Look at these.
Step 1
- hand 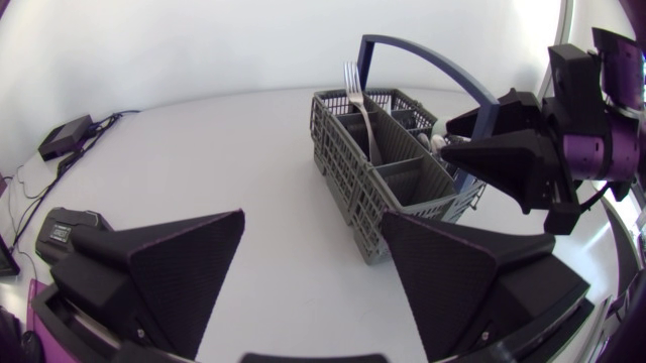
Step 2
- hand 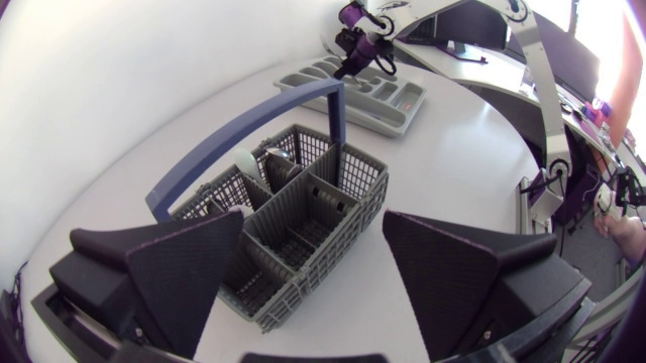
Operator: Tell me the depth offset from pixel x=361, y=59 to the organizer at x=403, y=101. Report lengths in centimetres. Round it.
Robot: About 11 cm
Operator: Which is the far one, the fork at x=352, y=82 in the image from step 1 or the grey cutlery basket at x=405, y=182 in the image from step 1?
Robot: The fork
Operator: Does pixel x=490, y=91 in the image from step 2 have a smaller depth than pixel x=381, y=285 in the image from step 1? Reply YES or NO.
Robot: NO
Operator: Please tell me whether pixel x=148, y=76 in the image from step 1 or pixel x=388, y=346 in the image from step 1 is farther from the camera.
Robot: Pixel x=148, y=76 in the image from step 1
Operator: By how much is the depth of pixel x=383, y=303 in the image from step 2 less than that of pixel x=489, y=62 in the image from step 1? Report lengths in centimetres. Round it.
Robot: 42 cm
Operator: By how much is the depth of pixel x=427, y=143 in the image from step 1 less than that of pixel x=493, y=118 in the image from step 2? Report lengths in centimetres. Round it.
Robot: 32 cm
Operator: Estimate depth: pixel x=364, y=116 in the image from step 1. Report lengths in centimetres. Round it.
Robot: About 29 cm
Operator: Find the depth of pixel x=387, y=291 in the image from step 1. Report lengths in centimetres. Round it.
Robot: About 22 cm
